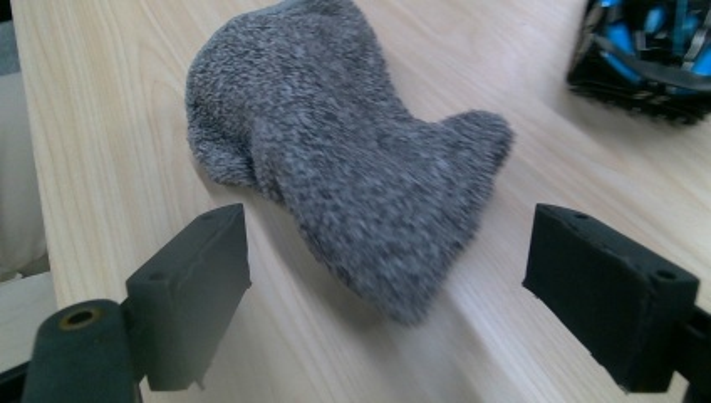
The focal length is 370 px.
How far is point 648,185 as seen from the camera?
16.2cm

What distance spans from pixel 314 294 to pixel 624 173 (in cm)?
15.0

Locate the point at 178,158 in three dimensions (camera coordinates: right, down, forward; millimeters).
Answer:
(-90, -22, 186)

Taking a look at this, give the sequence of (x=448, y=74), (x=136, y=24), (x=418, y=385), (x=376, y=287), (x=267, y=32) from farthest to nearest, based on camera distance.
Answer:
(x=136, y=24)
(x=448, y=74)
(x=267, y=32)
(x=418, y=385)
(x=376, y=287)

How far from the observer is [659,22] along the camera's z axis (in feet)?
0.572

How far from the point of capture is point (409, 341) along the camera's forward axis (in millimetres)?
136

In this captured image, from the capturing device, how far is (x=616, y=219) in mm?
154

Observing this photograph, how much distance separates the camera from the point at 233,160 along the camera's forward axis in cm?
16.1

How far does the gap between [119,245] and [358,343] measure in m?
0.115

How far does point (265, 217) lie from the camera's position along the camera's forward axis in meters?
0.166

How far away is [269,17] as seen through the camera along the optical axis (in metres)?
0.157

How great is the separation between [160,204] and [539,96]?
20.0cm

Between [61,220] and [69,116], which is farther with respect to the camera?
[69,116]

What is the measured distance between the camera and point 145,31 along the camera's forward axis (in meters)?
0.243

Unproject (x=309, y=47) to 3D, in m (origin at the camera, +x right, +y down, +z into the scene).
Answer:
(-0.019, -0.063, 0.151)

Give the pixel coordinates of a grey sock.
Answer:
(352, 158)

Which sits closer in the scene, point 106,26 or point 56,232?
point 56,232

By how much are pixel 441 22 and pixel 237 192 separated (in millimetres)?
165

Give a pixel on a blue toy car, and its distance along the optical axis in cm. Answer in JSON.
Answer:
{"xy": [646, 51], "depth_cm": 17.2}
